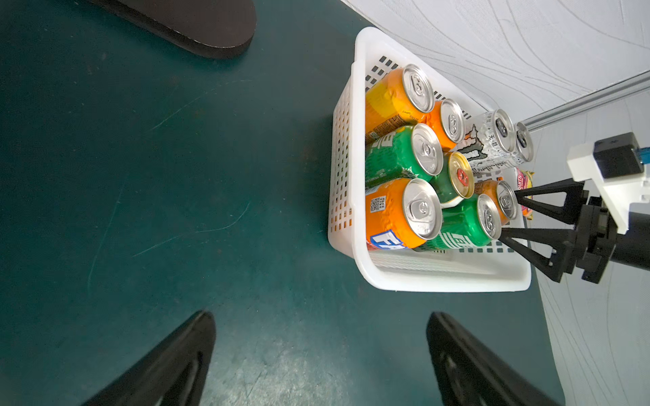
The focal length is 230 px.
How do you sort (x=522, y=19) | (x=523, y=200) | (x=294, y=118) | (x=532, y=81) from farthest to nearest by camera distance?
(x=532, y=81) > (x=522, y=19) > (x=523, y=200) > (x=294, y=118)

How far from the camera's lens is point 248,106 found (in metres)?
0.27

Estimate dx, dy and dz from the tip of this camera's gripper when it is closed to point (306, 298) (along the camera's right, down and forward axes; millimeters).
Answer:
(-17, 59, 164)

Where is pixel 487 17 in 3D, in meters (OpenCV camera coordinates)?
(0.325, -0.327, 0.442)

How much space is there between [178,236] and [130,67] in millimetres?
156

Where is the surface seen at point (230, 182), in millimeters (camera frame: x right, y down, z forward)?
(-96, -14, 240)

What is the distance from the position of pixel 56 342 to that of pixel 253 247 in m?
0.15

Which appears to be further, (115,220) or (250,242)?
(250,242)

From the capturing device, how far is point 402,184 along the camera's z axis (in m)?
0.21

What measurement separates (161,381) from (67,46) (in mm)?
269

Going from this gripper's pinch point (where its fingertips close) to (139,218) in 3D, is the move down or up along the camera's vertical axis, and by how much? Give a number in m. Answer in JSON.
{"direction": "up", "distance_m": 0.033}

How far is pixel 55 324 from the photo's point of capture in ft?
0.52

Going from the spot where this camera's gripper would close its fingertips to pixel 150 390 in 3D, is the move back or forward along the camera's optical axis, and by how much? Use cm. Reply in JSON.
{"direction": "back", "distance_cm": 3.1}

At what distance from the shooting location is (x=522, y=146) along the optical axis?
0.971 feet

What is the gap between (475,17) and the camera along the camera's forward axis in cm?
44.3

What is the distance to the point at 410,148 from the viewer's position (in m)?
0.23

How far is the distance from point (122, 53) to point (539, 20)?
685 millimetres

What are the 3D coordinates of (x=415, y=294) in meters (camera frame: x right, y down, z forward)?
(0.145, 0.143, 0.353)

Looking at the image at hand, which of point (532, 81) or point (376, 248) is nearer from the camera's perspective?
point (376, 248)

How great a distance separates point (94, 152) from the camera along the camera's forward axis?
0.19 metres

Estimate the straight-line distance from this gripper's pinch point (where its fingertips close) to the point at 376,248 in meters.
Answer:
0.15

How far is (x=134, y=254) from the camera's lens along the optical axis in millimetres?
188

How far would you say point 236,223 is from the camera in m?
0.23

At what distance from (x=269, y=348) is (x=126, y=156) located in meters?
0.21

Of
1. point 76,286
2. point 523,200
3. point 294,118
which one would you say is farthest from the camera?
point 523,200

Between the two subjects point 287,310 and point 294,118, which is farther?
point 294,118

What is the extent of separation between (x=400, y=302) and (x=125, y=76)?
40.8 centimetres
